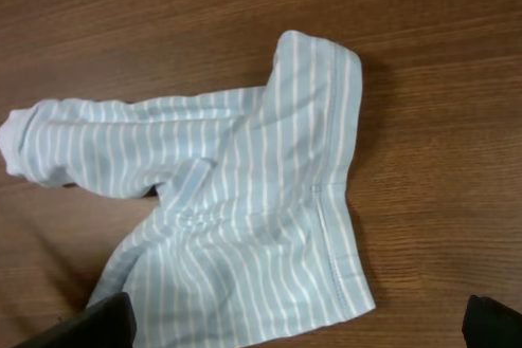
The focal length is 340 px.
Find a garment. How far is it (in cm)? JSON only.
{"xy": [236, 269], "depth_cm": 24.5}
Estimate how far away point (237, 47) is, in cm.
24.7
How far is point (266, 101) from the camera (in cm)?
22.3
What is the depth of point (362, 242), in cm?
22.9
